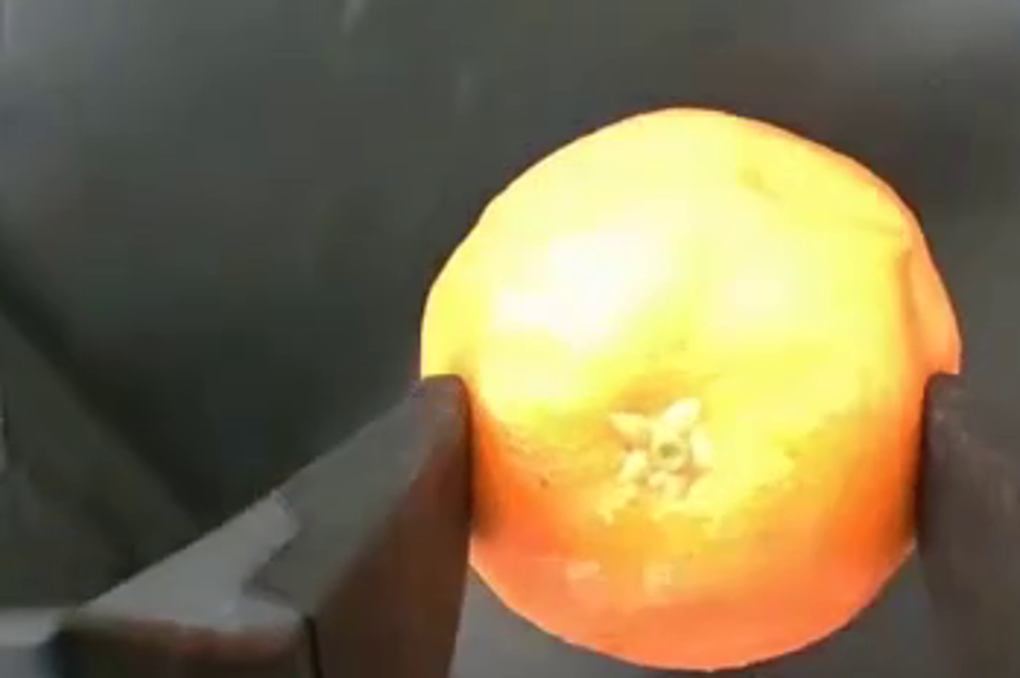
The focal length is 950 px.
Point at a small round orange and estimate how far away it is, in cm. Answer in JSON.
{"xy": [691, 322], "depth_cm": 9.0}
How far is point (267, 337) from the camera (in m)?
0.217
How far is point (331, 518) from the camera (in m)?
0.071
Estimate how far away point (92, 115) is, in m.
0.210
